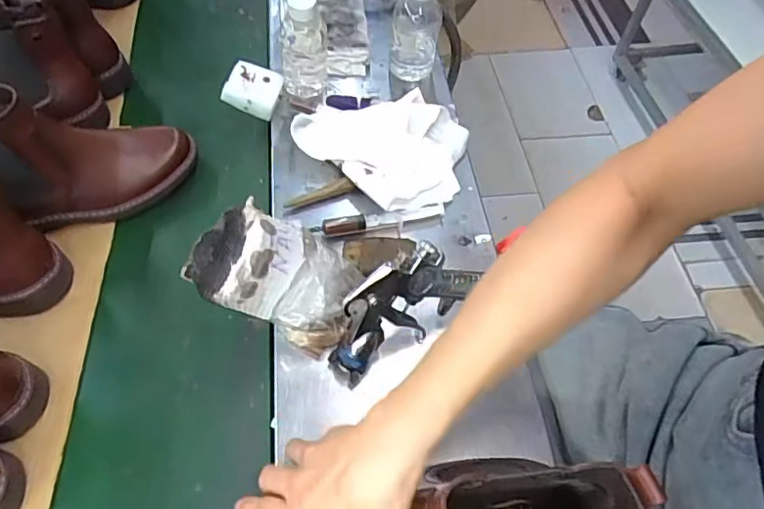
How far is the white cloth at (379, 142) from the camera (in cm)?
60.2
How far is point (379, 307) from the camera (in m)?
0.45
